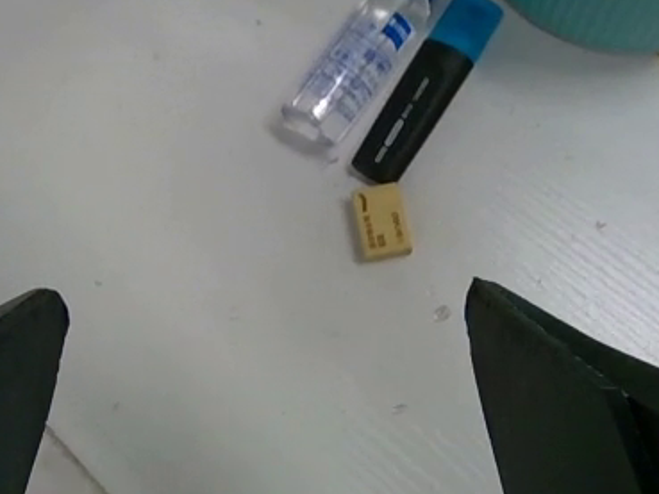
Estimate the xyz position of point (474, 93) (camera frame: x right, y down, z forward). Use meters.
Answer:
(0.070, -0.075, 0.345)

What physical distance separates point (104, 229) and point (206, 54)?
0.104 m

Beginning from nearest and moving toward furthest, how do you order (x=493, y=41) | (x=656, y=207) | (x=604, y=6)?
(x=604, y=6), (x=656, y=207), (x=493, y=41)

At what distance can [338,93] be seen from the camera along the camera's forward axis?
12.78 inches

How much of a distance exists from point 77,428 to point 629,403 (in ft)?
0.939

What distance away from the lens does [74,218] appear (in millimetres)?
344

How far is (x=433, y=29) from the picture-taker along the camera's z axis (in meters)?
0.343

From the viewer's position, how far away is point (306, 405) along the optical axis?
316 mm

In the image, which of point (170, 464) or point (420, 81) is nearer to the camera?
point (170, 464)

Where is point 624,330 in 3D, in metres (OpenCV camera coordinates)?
(0.127, 0.036, 0.315)

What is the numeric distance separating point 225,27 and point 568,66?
174 mm

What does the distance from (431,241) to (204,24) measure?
16.5 centimetres

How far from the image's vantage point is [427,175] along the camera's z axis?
33.7 centimetres

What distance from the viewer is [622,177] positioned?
1.084 feet

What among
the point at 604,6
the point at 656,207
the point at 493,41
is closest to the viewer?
the point at 604,6

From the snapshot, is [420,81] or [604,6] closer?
[604,6]

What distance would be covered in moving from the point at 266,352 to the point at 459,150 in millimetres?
131

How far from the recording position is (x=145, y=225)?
0.341 metres

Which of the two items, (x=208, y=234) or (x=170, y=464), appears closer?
(x=170, y=464)

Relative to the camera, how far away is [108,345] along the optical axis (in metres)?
0.328

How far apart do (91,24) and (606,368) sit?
346mm

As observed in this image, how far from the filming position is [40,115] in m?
0.359

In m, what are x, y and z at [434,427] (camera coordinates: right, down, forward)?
(0.045, 0.077, 0.311)
